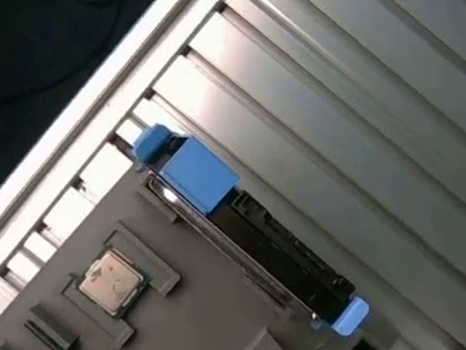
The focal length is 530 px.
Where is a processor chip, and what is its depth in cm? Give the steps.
Pixel: (113, 283)
Edges: (90, 265), (131, 298)
Apparent span = sqrt((131 - 90)**2 + (298 - 265)**2) = 53 px
Real span ~ 3.5 cm
Distance = focal length * real span / apparent span = 530 * 3.5 / 53 = 35.0 cm
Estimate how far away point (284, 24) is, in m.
0.377
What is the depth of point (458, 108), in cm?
38.0
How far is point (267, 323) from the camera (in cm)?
36.7
